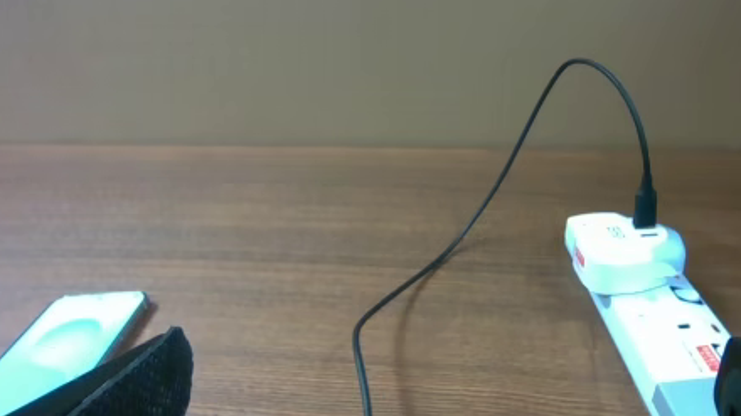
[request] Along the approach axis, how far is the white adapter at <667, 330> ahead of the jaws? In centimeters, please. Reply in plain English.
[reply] The remaining forward travel before the fingers are even with the white adapter at <667, 330> is 18.8 centimeters.
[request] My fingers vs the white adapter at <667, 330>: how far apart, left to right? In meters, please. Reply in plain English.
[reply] The left/right displacement of the white adapter at <667, 330> relative to the tool tip is 0.128 meters to the right.
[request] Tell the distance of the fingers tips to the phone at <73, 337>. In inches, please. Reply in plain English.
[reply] From the end effector fingertips to the phone at <73, 337> it is 14.8 inches.
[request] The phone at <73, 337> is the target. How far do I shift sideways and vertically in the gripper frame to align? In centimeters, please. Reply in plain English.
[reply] Aligning the claw with the phone at <73, 337> in the gripper's frame takes 25.6 centimeters to the left and 18.6 centimeters down.
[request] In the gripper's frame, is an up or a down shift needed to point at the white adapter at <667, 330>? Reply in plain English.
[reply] For pointing at the white adapter at <667, 330>, the required vertical shift in the gripper's frame is down.
